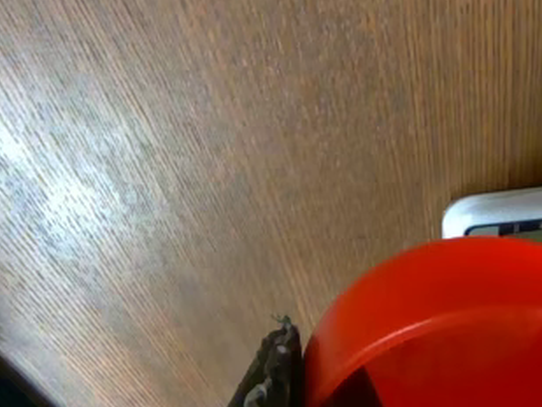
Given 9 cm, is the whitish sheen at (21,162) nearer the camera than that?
No.
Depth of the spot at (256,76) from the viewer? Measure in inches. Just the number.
7.6
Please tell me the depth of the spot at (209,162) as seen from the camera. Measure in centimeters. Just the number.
21.8
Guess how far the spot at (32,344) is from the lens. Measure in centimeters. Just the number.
28.9
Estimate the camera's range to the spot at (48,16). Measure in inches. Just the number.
6.9
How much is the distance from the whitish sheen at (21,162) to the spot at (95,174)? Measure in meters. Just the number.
0.025
